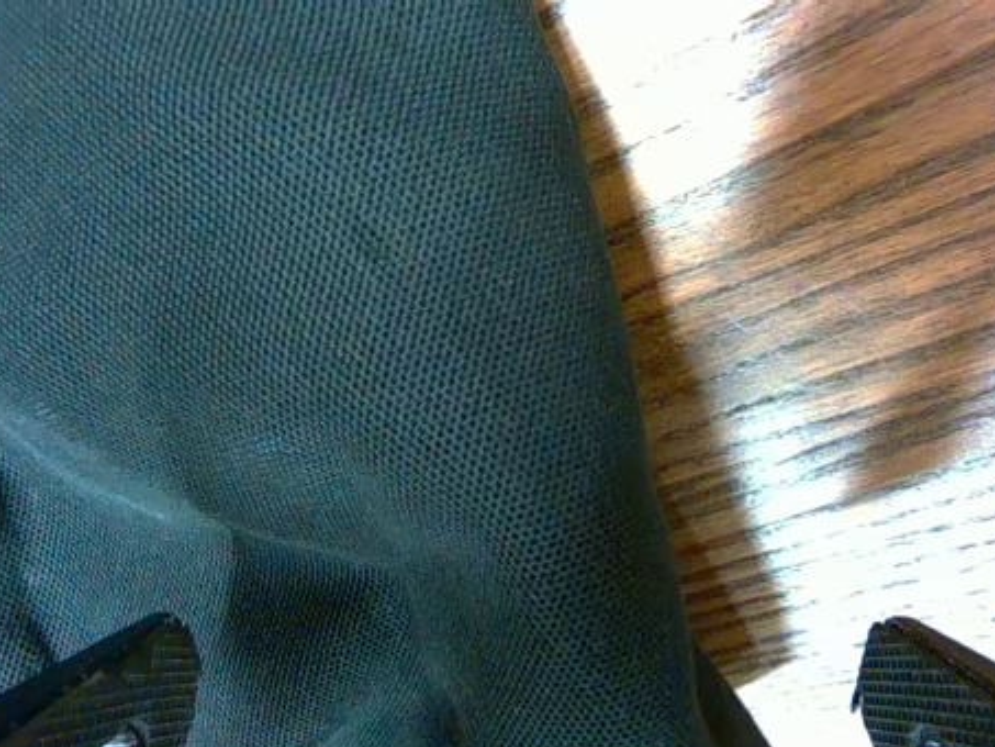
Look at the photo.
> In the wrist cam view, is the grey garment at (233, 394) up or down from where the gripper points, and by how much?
That's 1.1 inches up, gripper frame.
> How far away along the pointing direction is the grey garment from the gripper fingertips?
The grey garment is 0.8 inches ahead.
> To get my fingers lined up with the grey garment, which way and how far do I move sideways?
Roughly 1.6 inches left for the grey garment.
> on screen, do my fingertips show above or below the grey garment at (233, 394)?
In the photo, the fingertips are below the grey garment at (233, 394).
